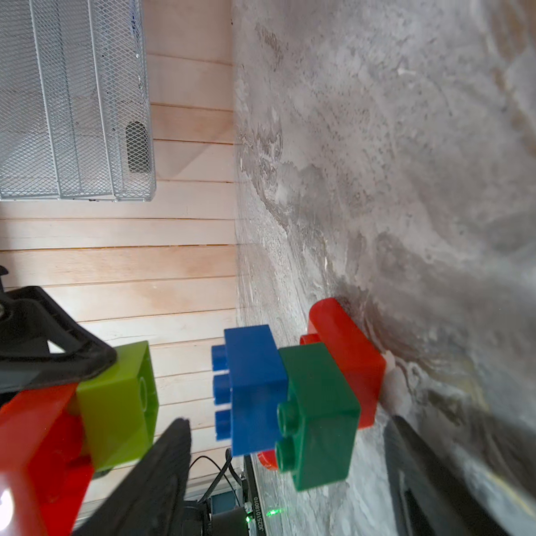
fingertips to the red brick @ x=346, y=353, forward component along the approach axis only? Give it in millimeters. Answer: approximately 26 mm
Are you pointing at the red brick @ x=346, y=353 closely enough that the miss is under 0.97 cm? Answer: no
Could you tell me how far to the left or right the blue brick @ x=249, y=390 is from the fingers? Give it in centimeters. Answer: left: 1.4 cm
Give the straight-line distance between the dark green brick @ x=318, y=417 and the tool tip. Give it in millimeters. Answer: approximately 14 mm
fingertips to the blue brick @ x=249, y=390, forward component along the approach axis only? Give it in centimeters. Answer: approximately 0.7 cm
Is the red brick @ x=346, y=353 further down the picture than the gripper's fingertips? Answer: no
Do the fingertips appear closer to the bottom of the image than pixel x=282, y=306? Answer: yes
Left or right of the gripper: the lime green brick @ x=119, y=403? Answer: left
